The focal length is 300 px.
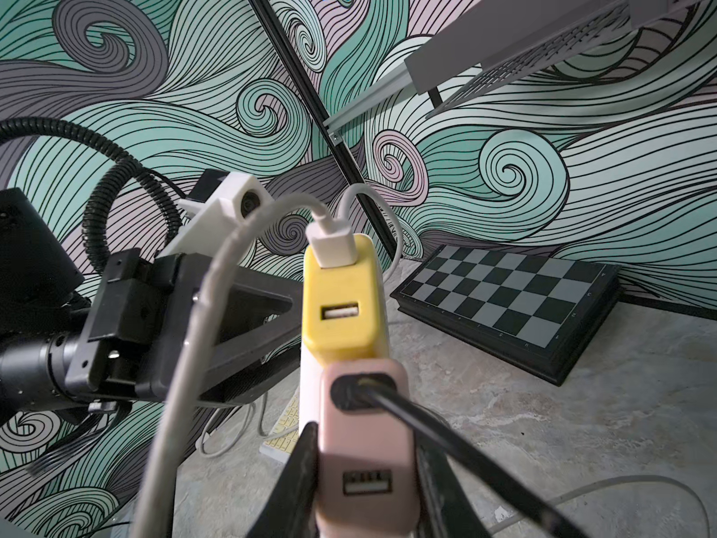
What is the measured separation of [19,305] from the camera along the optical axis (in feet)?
0.545

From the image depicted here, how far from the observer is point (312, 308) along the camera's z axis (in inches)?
3.91

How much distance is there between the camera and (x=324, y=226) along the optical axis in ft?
0.324

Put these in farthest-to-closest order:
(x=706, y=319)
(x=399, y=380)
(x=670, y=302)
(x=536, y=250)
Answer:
(x=536, y=250), (x=670, y=302), (x=706, y=319), (x=399, y=380)

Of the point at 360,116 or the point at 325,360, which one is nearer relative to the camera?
the point at 325,360

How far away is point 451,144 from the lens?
53.2 cm

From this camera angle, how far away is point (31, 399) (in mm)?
179

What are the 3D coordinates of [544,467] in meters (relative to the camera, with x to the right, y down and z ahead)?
(0.195, 0.195, 0.317)

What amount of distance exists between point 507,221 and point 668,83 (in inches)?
10.52

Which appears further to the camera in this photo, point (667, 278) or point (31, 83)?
point (31, 83)

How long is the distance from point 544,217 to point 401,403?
0.507 metres

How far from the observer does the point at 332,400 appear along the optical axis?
0.272ft

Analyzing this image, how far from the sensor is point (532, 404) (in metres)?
0.371

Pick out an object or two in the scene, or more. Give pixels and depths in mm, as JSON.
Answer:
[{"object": "pink charger", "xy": [366, 465], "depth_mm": 78}, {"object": "yellow charger", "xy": [339, 302], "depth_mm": 99}]

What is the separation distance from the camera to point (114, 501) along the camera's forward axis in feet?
2.238

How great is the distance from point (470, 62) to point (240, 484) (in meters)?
0.666

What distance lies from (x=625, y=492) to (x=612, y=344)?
0.160m

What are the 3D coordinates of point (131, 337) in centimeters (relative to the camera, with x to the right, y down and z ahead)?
(-10.6, 3.0, 14.2)
